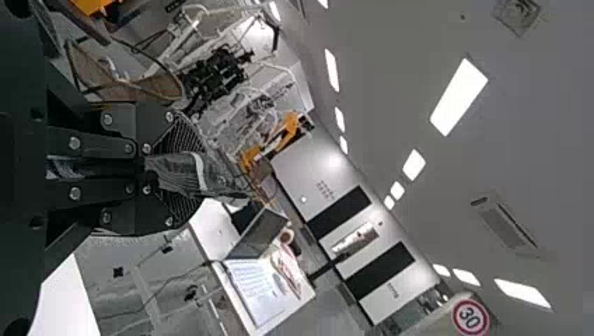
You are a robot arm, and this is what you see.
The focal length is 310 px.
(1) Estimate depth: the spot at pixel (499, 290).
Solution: 520.2 centimeters
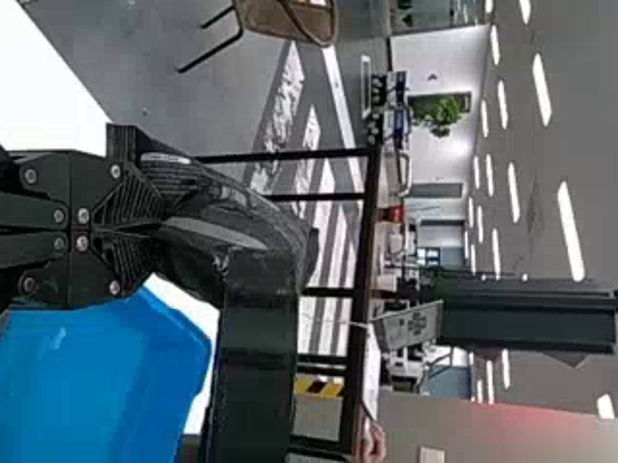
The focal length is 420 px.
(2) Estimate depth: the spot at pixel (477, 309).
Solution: 185.8 centimeters
